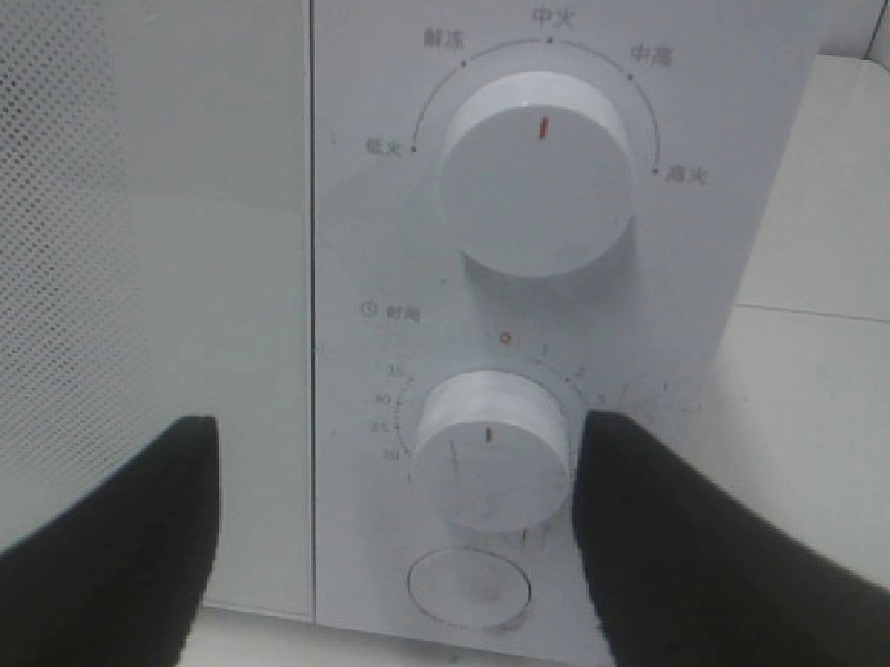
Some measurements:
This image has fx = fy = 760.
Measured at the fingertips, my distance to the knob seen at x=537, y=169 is 2.4 in.
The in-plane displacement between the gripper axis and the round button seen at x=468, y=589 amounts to 0.9 in to the right and 3.9 in down.
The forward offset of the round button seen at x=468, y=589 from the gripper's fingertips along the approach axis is 3.1 in.
